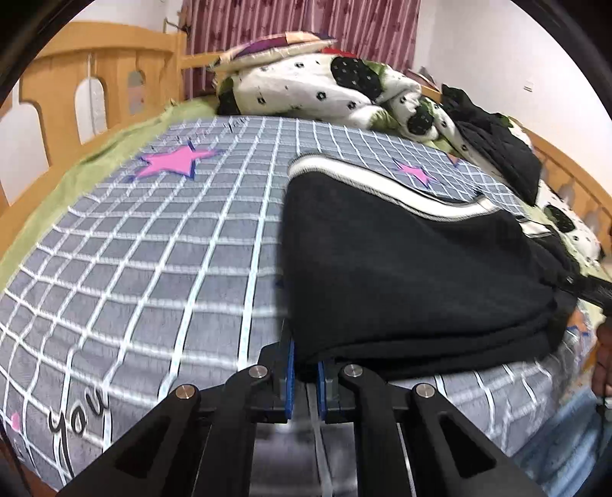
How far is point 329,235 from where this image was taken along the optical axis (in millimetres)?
163

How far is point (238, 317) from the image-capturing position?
0.152 meters

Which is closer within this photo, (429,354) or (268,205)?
(429,354)

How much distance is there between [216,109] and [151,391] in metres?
0.888

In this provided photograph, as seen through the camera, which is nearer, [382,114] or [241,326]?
[241,326]

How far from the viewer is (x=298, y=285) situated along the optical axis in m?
0.135

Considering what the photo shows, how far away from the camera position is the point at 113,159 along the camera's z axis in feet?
1.124

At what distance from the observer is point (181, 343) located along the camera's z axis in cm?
13.1

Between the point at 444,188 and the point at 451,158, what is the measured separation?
0.917ft

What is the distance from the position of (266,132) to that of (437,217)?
16.11 inches

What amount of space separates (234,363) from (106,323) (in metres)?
0.107

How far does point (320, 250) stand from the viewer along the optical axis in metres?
0.151

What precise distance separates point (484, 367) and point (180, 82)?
125.2 cm

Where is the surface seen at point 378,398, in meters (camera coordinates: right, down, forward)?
(0.024, 0.042, 0.063)

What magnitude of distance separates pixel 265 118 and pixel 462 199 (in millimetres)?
504

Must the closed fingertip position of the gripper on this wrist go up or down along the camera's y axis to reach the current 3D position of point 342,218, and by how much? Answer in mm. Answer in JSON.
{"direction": "up", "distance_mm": 72}

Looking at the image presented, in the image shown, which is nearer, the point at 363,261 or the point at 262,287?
the point at 363,261

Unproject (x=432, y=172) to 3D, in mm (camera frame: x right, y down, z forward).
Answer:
(304, -216, 457)

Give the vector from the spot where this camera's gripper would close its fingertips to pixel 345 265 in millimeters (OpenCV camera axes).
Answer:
(27, -35, 14)

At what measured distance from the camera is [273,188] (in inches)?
11.47

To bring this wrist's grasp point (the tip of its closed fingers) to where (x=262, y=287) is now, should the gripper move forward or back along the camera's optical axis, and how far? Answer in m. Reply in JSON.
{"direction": "forward", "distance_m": 0.044}

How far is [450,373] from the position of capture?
0.128m

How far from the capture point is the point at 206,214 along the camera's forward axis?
0.779 feet

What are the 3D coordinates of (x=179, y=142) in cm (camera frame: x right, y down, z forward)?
(-26.4, -26.7, 40.8)

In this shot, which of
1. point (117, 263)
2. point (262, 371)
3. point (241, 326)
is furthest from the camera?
point (117, 263)

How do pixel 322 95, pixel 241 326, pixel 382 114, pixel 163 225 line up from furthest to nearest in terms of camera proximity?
pixel 382 114
pixel 322 95
pixel 163 225
pixel 241 326

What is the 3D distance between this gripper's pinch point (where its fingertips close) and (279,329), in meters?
0.026
